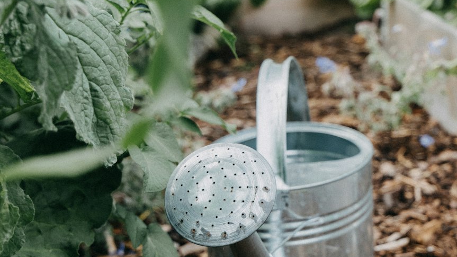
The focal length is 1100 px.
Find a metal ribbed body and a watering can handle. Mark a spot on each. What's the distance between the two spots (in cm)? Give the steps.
Metal ribbed body: at (308, 247), depth ≈ 131.1 cm
Watering can handle: at (278, 111), depth ≈ 123.2 cm
Gap across the image ≈ 16.1 cm
Depth gap = 131.1 - 123.2 = 7.9 cm
Total distance = √(gap across the image² + depth gap²) = √(16.1² + 7.9²) = 17.9 cm
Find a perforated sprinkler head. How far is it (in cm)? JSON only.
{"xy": [233, 221], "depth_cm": 111.0}
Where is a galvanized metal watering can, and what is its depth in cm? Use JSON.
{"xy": [281, 226], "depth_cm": 129.2}
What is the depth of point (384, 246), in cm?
165.1
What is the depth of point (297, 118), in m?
1.469
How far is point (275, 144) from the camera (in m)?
1.236
